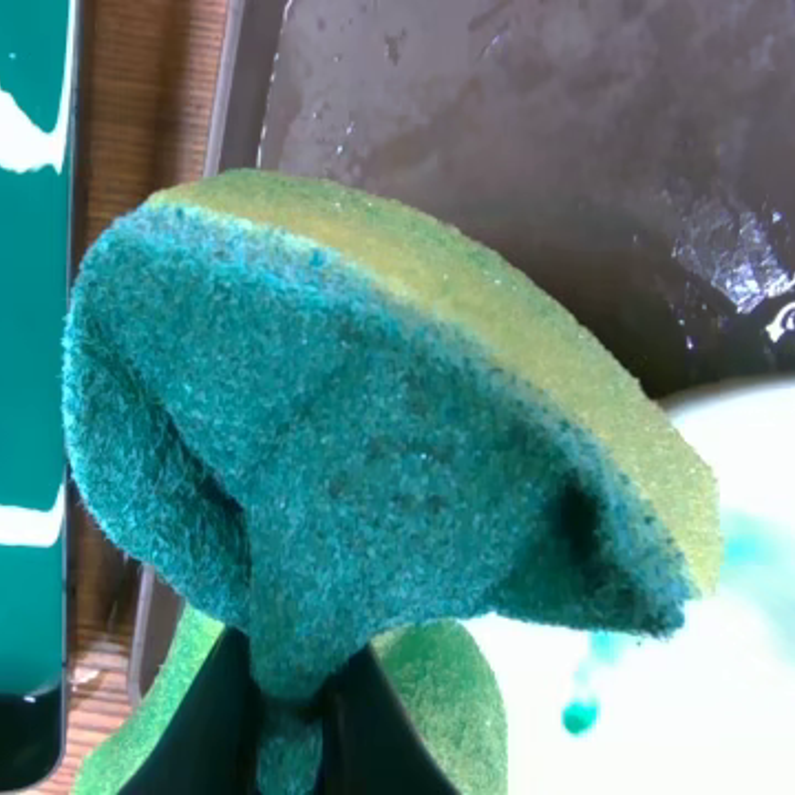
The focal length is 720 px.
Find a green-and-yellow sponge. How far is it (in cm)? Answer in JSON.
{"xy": [376, 453], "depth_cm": 6.8}
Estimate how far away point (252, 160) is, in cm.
19.6
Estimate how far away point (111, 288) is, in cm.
7.1
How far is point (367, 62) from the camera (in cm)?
18.9
